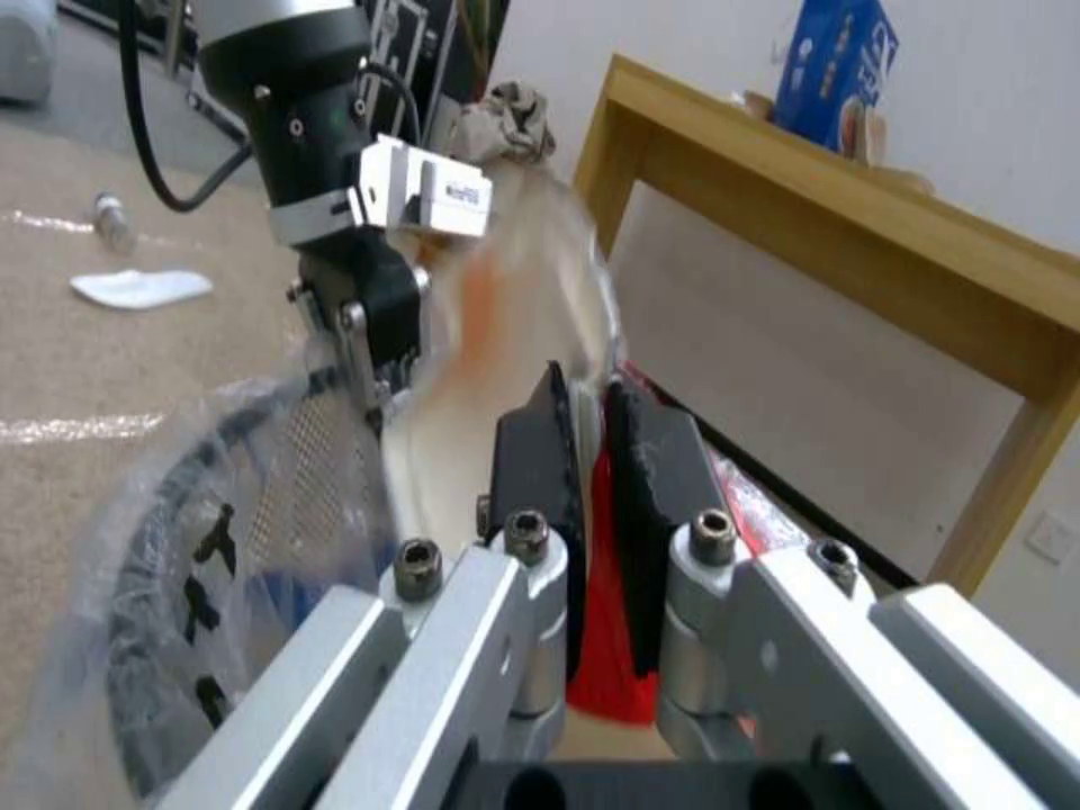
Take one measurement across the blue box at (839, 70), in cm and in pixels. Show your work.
Real size ≈ 22.6 cm
Edge pixels: (789, 54), (882, 85)
Size in the image = √((882 - 789)² + (85 - 54)²) = 98 px
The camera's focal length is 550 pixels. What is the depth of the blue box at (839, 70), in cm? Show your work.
Depth = focal length · real size / size in the image = 550 · 22.6 / 98 = 126.8 cm
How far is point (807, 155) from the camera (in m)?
1.144
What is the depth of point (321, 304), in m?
0.264
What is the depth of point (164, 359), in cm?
88.1
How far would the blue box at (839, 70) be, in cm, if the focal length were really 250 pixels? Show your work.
Depth = focal length · real size / size in the image = 250 · 22.6 / 98 = 57.7 cm
